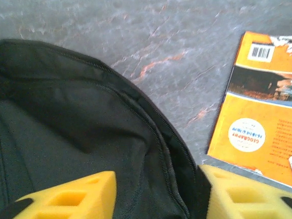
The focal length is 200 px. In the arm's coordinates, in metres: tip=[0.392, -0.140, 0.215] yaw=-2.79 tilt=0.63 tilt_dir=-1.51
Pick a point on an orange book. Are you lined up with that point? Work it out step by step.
Orange book: pixel (267, 127)
Spot straight below the gripper: (128, 146)
Error right in the picture ≈ 0.197 m
Error up in the picture ≈ 0.027 m
Picture right, in the arm's axes = (cos(yaw), sin(yaw)) = (cos(-2.79), sin(-2.79)) = (-0.939, -0.344)
Picture up, in the arm's axes = (-sin(yaw), cos(yaw)) = (0.344, -0.939)
Move = error right × picture right + error up × picture up = 0.197 × (-0.939, -0.344) + 0.027 × (0.344, -0.939) = (-0.176, -0.093) m
Target = tip + move = (0.392, -0.140) + (-0.176, -0.093) = (0.216, -0.233) m
Length of the move = √((-0.176)² + (-0.093)²) = 0.199 m
Lined up (within 0.02 m)? 0.199 ≥ 0.02, so no
